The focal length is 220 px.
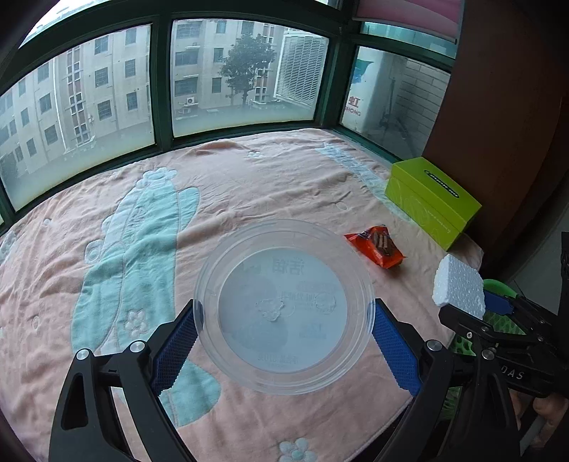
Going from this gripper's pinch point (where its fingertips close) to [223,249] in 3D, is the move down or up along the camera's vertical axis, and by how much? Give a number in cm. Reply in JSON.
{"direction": "up", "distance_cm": 3.0}

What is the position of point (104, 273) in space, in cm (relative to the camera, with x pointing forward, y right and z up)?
(24.6, -27.0, -4.8)

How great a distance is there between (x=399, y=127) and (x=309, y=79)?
677mm

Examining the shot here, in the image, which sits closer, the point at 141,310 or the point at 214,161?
the point at 141,310

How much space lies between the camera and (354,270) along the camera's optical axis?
0.130 m

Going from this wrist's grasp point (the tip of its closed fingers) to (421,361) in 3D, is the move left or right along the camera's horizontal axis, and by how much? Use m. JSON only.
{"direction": "right", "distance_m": 0.052}

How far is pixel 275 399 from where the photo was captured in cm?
18.2

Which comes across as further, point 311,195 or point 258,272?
point 311,195

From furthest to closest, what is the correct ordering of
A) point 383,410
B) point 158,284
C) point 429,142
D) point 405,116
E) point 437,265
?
point 405,116
point 429,142
point 437,265
point 158,284
point 383,410

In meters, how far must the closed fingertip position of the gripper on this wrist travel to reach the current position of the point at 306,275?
0.020

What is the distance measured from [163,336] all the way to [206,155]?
1.729 feet

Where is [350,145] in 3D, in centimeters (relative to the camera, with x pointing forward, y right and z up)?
(68.5, 23.0, 33.6)

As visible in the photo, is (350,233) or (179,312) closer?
(179,312)

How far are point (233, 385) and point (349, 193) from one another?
1.375 feet

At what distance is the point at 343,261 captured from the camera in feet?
0.437

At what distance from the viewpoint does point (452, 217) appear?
0.328 metres

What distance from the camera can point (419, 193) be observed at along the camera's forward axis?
1.266ft

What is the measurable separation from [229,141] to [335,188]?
320 mm

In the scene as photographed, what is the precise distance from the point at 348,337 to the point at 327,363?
20 mm

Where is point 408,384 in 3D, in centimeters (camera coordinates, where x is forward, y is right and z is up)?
(6.2, 4.9, -5.6)

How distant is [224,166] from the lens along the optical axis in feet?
1.562

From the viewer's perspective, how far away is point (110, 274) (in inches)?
9.77

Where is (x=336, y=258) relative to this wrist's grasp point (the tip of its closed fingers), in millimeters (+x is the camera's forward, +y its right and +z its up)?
(4, 33, 24)

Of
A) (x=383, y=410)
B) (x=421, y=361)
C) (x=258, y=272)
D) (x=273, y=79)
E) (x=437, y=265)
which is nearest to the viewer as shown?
(x=421, y=361)

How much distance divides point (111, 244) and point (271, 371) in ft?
1.115

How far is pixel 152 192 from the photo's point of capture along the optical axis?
383 millimetres

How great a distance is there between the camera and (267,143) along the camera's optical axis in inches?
23.42
